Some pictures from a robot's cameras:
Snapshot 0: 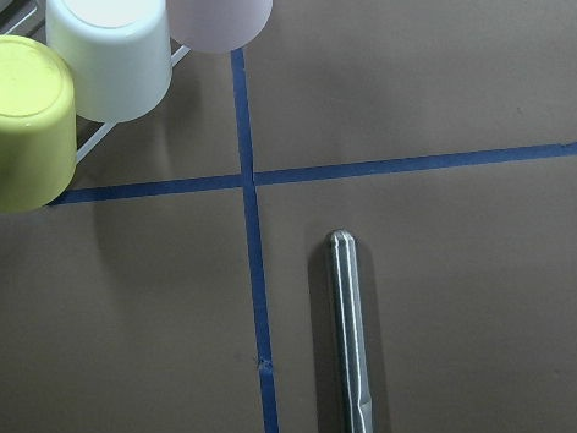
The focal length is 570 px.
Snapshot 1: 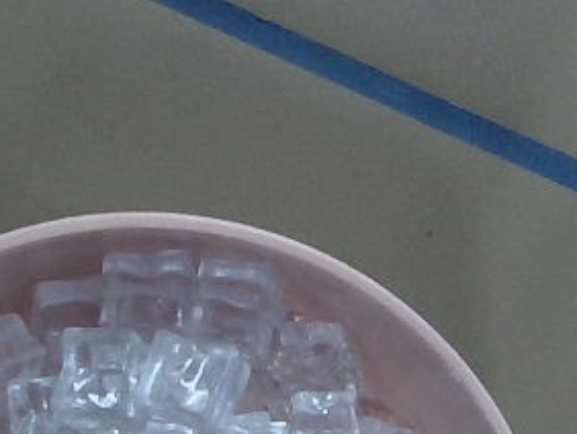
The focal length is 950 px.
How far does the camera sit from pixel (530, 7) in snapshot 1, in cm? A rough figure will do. 33
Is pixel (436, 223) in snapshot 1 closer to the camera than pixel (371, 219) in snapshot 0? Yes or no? Yes.
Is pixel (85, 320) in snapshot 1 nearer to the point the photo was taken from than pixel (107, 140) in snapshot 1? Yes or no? Yes.
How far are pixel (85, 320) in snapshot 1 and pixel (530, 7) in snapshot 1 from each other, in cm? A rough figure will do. 18
